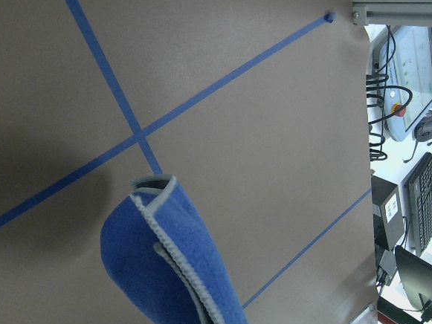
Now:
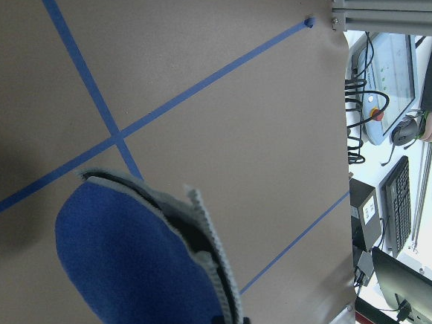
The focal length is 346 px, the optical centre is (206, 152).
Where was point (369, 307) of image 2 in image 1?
[392, 307]
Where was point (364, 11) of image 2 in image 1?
[386, 4]
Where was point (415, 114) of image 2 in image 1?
out of view
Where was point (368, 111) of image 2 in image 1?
[390, 106]
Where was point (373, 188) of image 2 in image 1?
[396, 185]
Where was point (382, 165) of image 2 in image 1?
[405, 162]
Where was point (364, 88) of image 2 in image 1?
[386, 83]
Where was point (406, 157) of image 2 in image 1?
[429, 153]
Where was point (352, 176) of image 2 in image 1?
[374, 173]
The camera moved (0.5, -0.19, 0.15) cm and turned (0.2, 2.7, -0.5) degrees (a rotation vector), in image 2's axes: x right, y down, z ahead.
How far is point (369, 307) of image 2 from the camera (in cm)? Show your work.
Match in image 1: (392, 307)
Lens distortion: small
Corrected for the turn = (392, 307) rotated by (-0.2, -2.7, 0.5) degrees = (370, 306)
Parallax in x = 370 − 369 = 1 px, too small to triangulate
Depth ≈ 102.6 cm
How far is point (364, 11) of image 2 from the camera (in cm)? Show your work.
Match in image 1: (386, 4)
Lens distortion: small
Corrected for the turn = (386, 4) rotated by (-0.2, -2.7, 0.5) degrees = (367, 10)
Parallax in x = 367 − 364 = 3 px, too small to triangulate
Depth ≈ 48.0 cm
